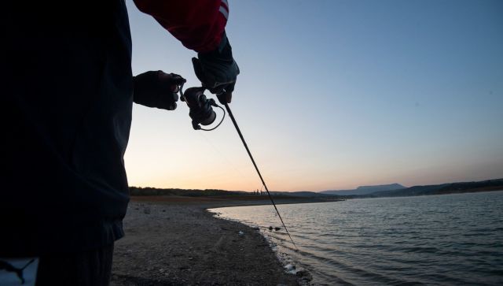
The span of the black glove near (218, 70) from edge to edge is 12.3 cm.
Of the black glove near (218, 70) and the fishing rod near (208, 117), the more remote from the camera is the fishing rod.
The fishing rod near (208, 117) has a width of 12.5 cm.
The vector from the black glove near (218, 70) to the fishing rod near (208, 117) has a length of 38.9 cm.
